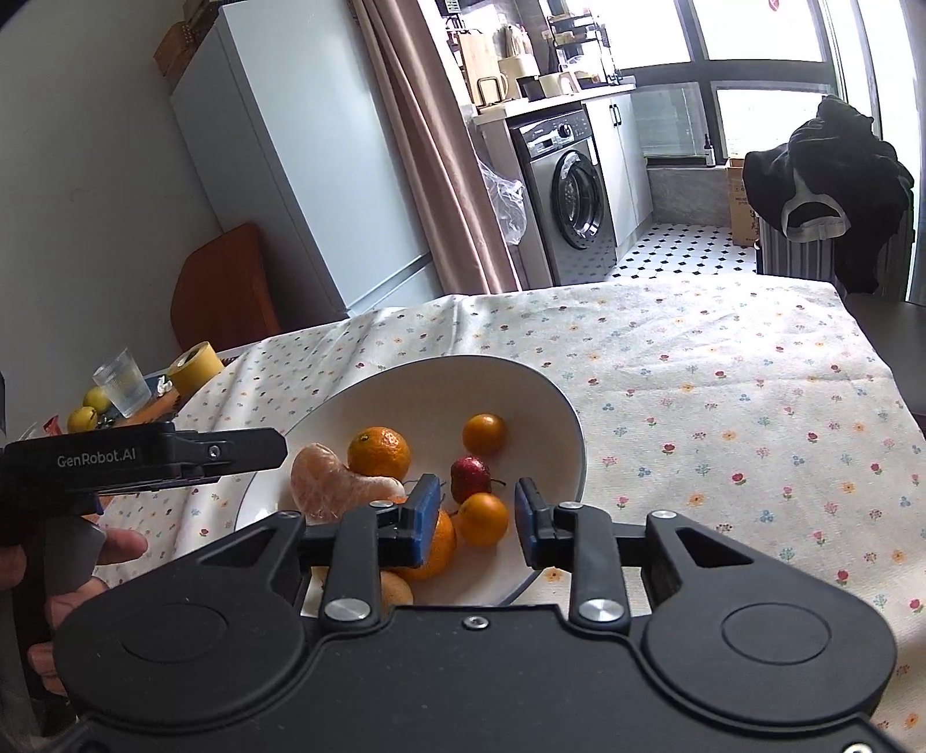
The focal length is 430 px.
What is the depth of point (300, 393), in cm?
41.4
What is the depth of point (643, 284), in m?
0.39
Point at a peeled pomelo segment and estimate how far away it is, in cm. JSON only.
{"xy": [326, 490], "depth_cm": 24.1}
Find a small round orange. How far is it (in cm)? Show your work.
Position in the image: (377, 450)
Edges: (348, 447), (410, 457)
Size in pixels = √((410 - 348)² + (457 - 447)²) = 63 px
Actual size ≈ 3.8 cm
Distance from the camera = focal length · actual size / size in pixels = 430 · 3.8 / 63 = 25.9 cm
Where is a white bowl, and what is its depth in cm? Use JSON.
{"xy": [429, 398], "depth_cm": 29.6}
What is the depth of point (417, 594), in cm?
19.1
